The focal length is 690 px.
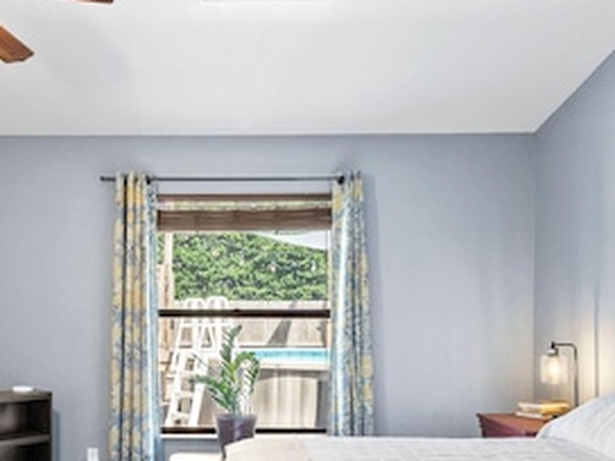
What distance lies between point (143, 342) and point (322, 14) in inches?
87.3

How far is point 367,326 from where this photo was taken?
4.39 meters

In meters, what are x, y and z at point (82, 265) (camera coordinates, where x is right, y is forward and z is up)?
(-1.47, 4.36, -0.23)

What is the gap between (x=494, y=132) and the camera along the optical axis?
473cm

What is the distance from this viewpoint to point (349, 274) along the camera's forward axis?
14.6ft

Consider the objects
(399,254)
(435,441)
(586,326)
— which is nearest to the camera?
(435,441)

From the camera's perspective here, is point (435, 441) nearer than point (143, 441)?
Yes

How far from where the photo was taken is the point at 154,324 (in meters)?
4.32

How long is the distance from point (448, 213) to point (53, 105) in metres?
2.54

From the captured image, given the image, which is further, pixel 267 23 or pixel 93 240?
pixel 93 240

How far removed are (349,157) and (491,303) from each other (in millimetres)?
1308

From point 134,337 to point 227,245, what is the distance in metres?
0.91

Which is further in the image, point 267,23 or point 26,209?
point 26,209

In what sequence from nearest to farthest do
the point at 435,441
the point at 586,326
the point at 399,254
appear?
the point at 435,441 < the point at 586,326 < the point at 399,254

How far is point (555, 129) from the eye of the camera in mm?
4431

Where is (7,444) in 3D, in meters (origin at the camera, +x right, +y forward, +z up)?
(-1.71, 3.66, -1.21)

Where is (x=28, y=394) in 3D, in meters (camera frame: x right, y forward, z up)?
(-1.63, 3.80, -0.96)

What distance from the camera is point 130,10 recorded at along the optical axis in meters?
3.11

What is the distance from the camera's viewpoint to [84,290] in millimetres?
4338

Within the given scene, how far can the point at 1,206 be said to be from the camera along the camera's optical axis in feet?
14.3

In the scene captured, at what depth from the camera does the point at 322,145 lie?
183 inches

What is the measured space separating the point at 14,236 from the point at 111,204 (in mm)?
668

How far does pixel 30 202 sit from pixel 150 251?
87 cm
